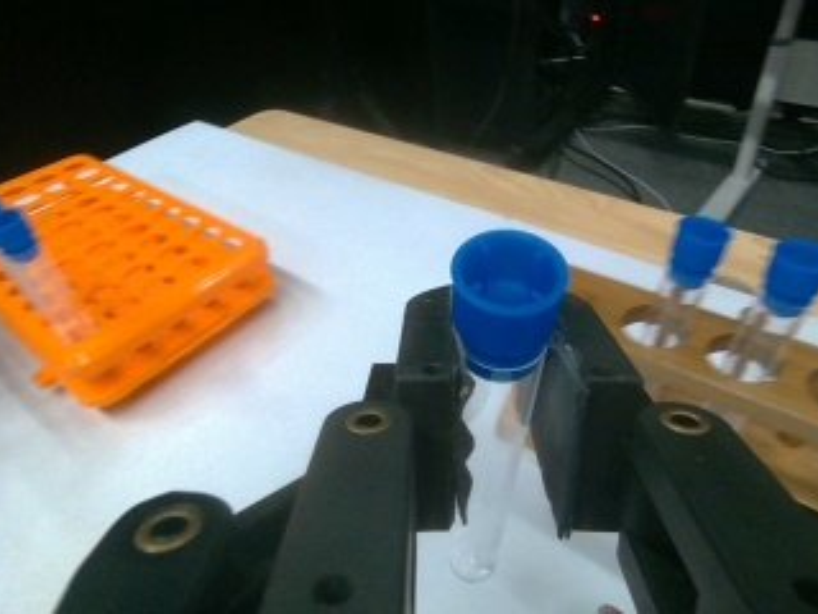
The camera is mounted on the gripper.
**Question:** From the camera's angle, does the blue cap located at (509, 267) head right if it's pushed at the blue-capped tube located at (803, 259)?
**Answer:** yes

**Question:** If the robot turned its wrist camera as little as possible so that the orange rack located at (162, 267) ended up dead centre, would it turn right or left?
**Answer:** left

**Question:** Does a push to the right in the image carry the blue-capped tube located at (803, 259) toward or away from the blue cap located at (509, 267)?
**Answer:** away from

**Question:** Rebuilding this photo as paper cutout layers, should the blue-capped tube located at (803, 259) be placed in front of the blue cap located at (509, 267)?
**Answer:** no

